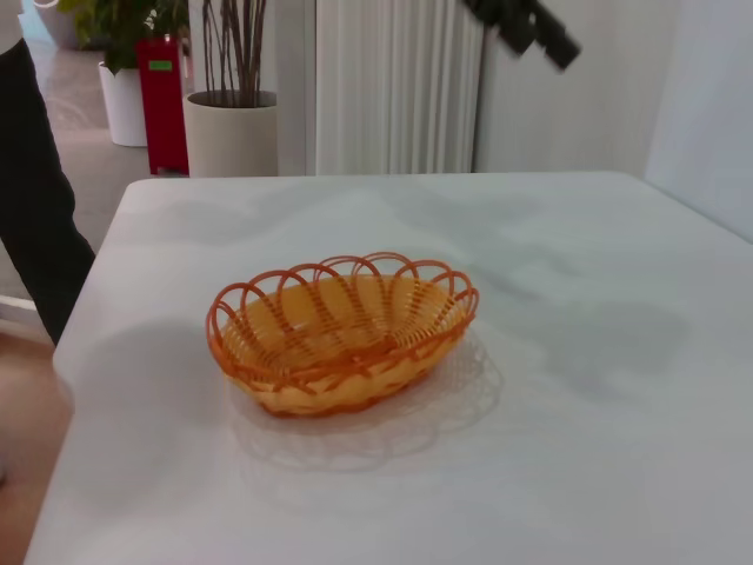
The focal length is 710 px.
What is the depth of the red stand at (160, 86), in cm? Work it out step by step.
True span ≈ 55.0 cm
Edges: (158, 39), (165, 169)
Apparent span = √((165 − 158)² + (169 − 39)²) = 130 px
Distance = focal length × true span / apparent span = 710 × 55.0 / 130 = 300.4 cm
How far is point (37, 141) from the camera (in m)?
1.27
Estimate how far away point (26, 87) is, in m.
1.22
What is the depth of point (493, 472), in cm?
36.7
